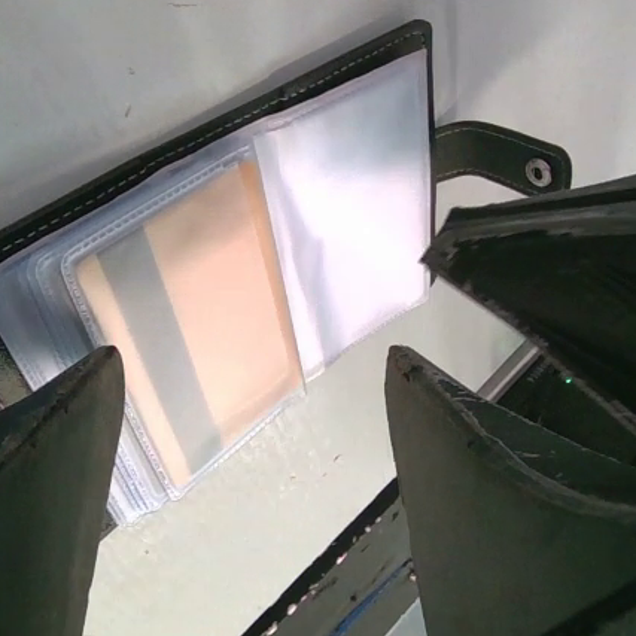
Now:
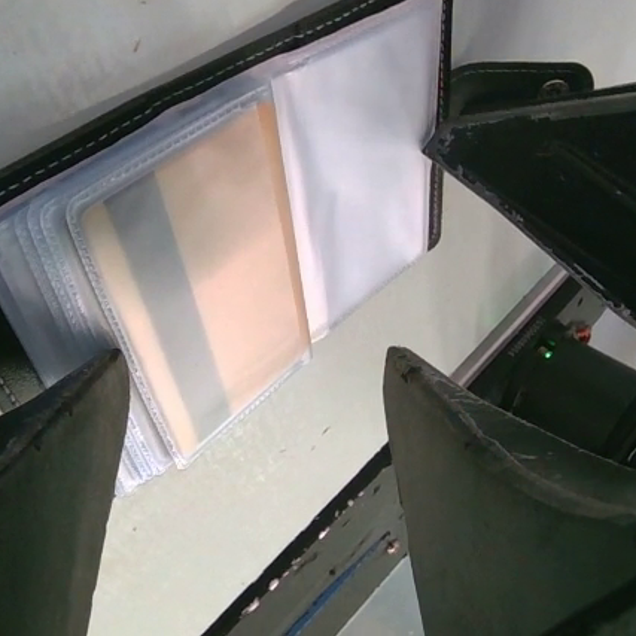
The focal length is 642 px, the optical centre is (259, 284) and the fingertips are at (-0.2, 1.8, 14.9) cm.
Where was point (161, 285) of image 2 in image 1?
[152, 330]
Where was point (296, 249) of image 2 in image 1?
[285, 293]
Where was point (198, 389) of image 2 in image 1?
[190, 425]
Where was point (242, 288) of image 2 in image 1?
[231, 330]
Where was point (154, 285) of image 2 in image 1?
[144, 330]
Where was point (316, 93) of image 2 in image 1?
[300, 151]
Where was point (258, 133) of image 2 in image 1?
[242, 188]
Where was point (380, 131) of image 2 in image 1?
[367, 184]
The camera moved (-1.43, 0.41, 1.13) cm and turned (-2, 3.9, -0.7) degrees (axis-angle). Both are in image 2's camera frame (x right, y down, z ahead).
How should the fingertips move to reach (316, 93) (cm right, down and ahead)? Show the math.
Same point in image 1: (300, 151)
Lens distortion: small
Corrected for the turn = (300, 151) rotated by (2, -3.9, 0.7) degrees = (258, 128)
Shift in x = 258 − 316 = -58 px
Pixels from centre = 258 − 259 = -1 px
Depth = (focal length × move right − pixels from centre × move ahead) / shift = (642 × (-1.43) − (-1) × 1.13) / (-58) = (-918.06 − (-1.13)) / (-58) = -916.93 / (-58) = 15.8 cm
Right of the camera = (x − centre x) × depth / focal length = (316 − 259) × 15.8 / 642 = 1.4 cm
Down from the camera = (y − centre y) × depth / focal length = (93 − 284) × 15.8 / 642 = -4.7 cm
From the fingertips = (right, down, depth) − fingertips = (1.4, -4.7, 15.8) − (-0.2, 1.8, 14.9) = (1.6, -6.5, 0.9) cm
Would the fingertips close on that exact spot? no
